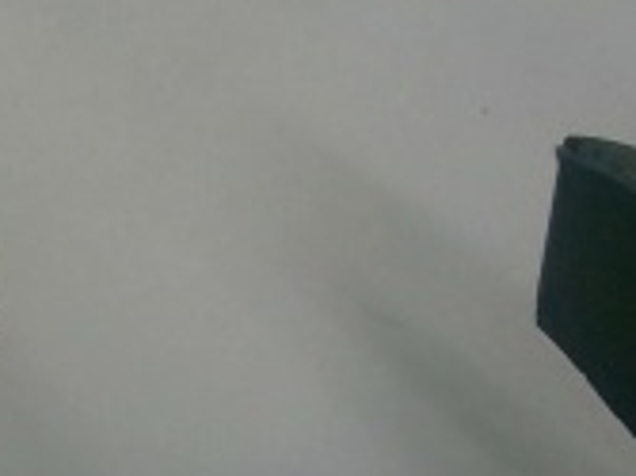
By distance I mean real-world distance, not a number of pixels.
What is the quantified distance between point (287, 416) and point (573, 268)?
7.0 centimetres

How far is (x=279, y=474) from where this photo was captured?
15.0 centimetres

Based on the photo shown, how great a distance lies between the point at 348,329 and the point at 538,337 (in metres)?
0.03

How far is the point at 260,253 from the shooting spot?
0.17 m

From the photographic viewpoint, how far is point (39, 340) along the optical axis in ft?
0.57

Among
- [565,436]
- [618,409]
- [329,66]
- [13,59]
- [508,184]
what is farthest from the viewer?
[13,59]

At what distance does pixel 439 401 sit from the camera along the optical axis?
0.15m

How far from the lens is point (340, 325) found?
0.16 metres

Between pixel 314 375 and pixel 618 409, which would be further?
pixel 314 375

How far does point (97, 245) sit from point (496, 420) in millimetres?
90

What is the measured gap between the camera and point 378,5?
19.2 cm

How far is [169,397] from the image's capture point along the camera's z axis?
0.16 m

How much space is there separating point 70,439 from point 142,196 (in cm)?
5.5

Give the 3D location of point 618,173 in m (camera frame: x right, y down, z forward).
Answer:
(0.032, -0.007, 0.095)

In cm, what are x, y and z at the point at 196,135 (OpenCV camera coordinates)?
(-2.8, -2.4, 18.7)

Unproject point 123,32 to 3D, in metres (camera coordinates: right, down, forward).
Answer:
(-0.050, -0.053, 0.206)

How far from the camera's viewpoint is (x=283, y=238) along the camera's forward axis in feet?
0.56

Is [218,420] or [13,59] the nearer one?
[218,420]

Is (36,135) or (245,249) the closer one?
(245,249)

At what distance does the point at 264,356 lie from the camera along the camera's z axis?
161 mm

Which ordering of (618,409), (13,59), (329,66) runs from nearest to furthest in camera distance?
(618,409) < (329,66) < (13,59)

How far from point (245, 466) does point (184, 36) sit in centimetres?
10.6

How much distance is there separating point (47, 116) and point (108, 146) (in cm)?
2.2
